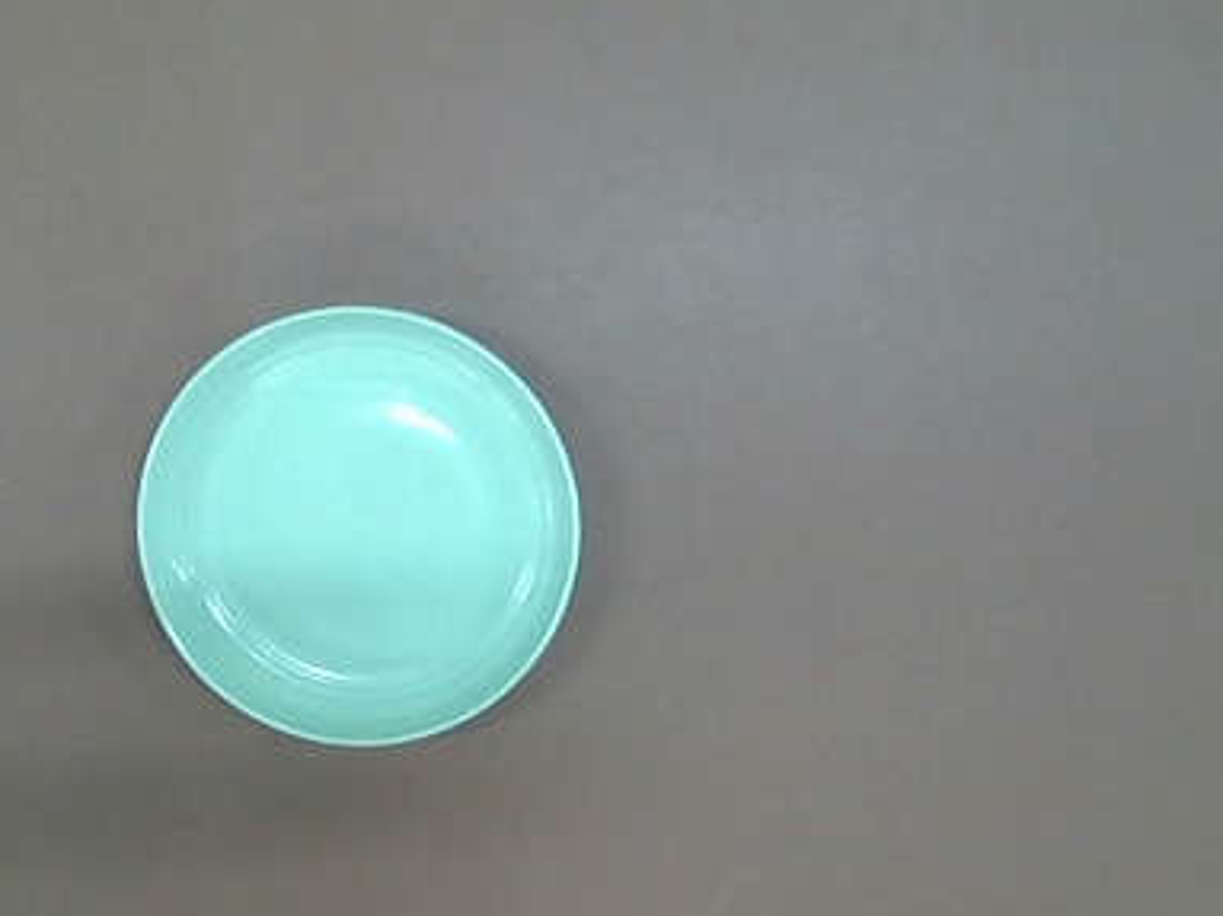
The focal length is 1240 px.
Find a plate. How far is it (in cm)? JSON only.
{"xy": [356, 486], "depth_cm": 57.4}
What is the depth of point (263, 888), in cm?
60.9
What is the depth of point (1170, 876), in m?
0.616
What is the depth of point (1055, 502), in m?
0.584
